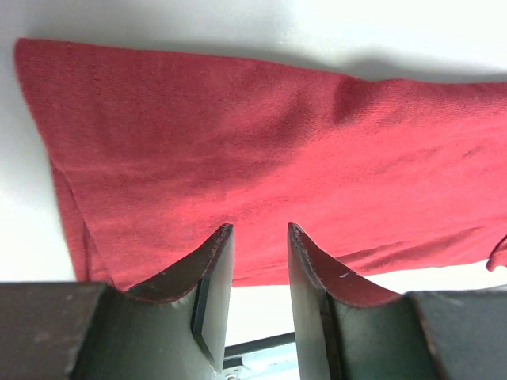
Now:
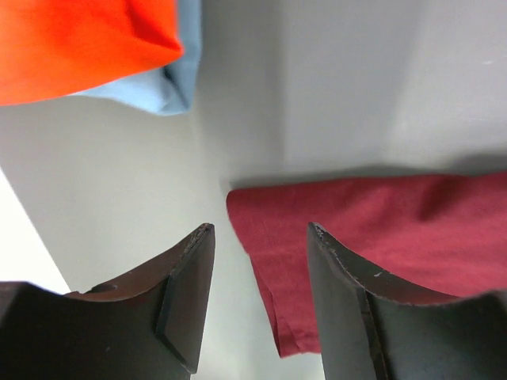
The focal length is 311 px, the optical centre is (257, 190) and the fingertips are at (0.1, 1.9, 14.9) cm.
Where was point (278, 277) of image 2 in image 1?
[108, 211]
